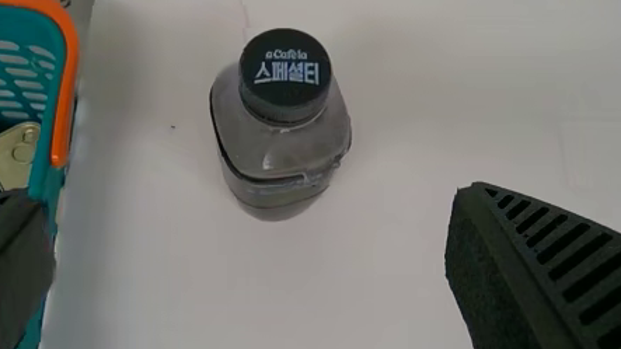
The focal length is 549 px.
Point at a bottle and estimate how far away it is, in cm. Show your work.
Location: (280, 141)
Opposite edges: (215, 134), (344, 101)
Apparent size = sqrt((344 - 215)^2 + (134 - 101)^2) = 133 px
Real size ≈ 6.4 cm
Distance = focal length * real size / apparent size = 549 * 6.4 / 133 = 26.4 cm
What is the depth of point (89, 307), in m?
0.347
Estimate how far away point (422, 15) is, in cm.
43.2
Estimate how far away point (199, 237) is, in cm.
36.6
